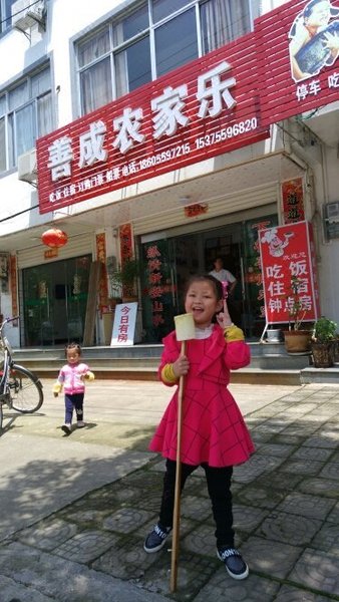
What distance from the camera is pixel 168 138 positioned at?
853 centimetres

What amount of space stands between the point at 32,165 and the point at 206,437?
33.4 feet

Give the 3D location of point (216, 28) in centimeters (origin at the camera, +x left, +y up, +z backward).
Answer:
(-92, 535, -941)

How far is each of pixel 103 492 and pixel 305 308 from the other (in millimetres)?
5531

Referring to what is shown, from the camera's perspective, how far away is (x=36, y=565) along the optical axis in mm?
2553

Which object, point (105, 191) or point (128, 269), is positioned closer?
point (105, 191)

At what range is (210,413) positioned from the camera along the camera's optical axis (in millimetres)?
2465

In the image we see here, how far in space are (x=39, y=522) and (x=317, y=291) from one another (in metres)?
6.43

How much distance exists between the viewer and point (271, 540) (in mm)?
2604

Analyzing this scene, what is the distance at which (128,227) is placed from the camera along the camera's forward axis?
11555mm

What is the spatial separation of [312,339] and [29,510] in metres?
5.18

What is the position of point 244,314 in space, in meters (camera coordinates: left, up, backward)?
(-1.60, -0.29, -10.24)

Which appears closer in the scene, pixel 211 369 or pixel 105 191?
pixel 211 369

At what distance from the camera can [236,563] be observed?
229 centimetres

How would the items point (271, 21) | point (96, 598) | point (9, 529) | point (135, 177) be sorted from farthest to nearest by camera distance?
point (135, 177) > point (271, 21) > point (9, 529) > point (96, 598)

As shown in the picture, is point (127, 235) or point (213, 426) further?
point (127, 235)

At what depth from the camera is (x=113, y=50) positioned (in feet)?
36.6

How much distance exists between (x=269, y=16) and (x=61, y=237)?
5.68m

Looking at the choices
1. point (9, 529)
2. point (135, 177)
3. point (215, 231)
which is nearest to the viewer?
point (9, 529)

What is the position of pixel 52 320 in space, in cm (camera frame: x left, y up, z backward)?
(344, -57, -1407)

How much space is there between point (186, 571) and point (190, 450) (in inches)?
22.9

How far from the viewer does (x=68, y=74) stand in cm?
1180

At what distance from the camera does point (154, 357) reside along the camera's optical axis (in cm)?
936
